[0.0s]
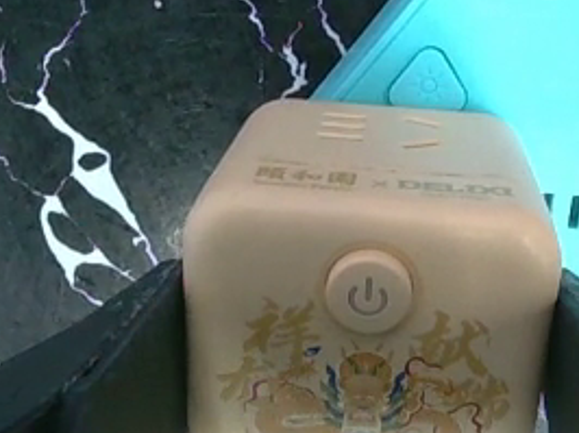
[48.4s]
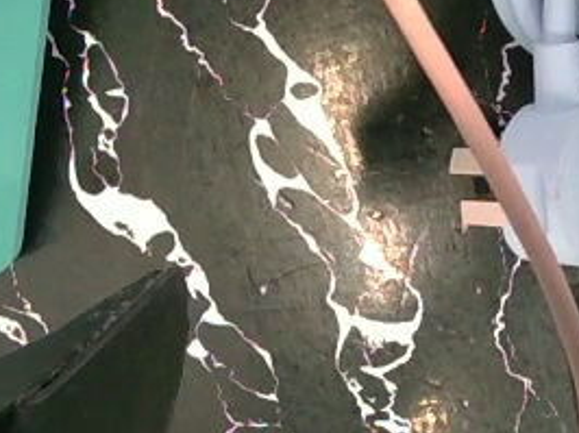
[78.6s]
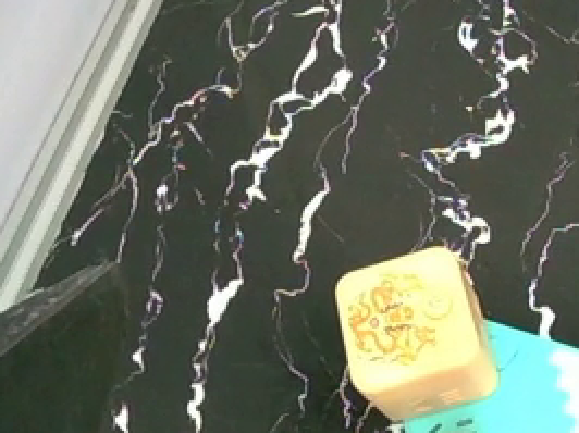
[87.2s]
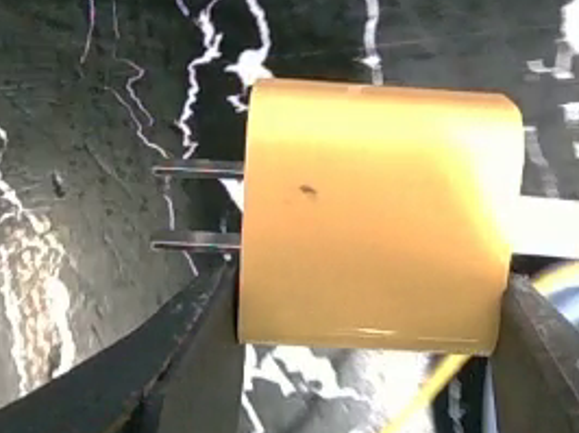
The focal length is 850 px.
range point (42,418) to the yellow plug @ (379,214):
6.1 centimetres
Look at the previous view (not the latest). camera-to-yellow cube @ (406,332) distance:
35.8 centimetres
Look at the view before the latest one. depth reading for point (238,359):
46.2 centimetres
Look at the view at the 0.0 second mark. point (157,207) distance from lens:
22.5 centimetres
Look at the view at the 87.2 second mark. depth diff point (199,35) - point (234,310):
6.9 centimetres
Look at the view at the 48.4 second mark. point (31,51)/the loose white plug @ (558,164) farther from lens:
point (31,51)
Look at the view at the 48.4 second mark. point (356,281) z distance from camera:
23.2 centimetres
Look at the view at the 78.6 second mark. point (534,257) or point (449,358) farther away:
point (534,257)
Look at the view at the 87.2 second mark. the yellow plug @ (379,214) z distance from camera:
12.8 centimetres
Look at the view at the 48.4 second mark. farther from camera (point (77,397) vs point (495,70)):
point (495,70)
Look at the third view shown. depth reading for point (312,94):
54.1 centimetres
